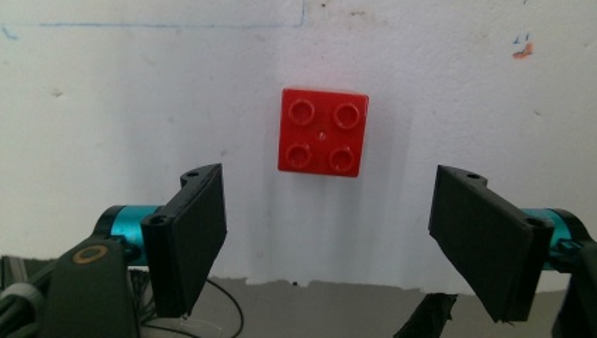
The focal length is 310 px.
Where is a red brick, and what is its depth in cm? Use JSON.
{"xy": [323, 131], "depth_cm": 11.0}
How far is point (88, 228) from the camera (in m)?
0.17
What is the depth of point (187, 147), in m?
0.15
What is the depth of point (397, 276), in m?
0.17
